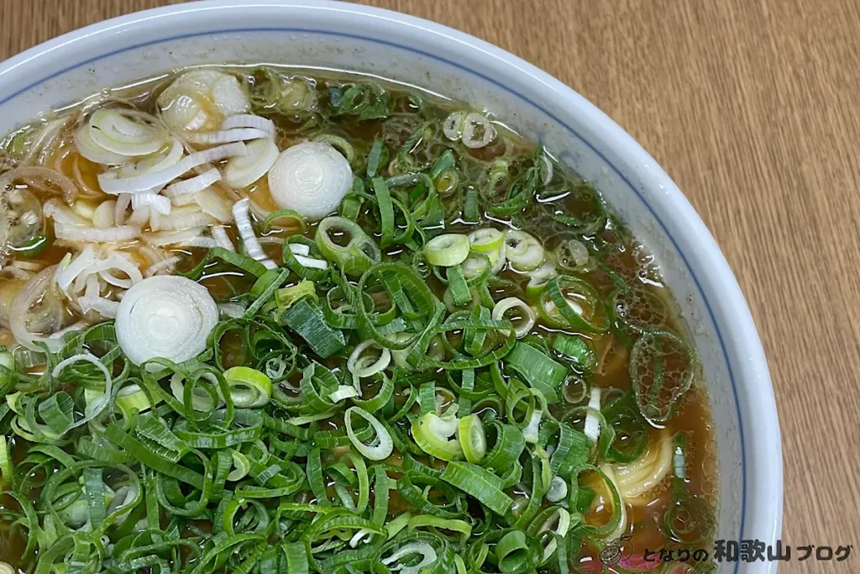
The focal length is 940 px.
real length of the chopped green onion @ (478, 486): 1.5 centimeters
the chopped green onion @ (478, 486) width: 0.6 centimeters
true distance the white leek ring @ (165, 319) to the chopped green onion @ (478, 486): 7.3 centimeters
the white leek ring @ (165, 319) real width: 2.2 centimeters
